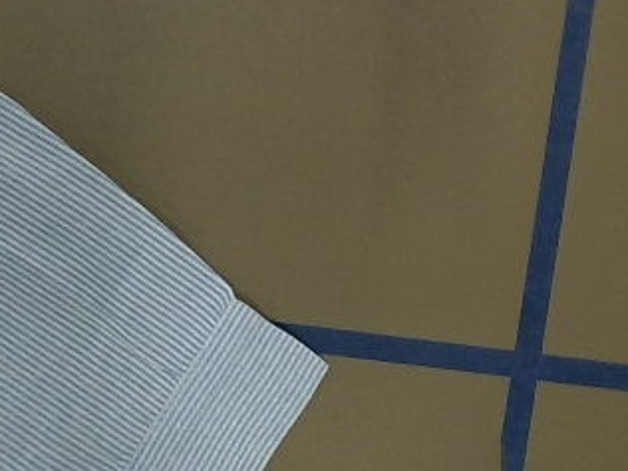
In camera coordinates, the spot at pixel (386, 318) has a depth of 33.7 cm.
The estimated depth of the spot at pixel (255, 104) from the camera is 33.1 cm.
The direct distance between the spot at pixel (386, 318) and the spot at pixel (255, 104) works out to 9.0 cm.
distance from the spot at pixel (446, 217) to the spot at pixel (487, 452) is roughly 8.6 cm
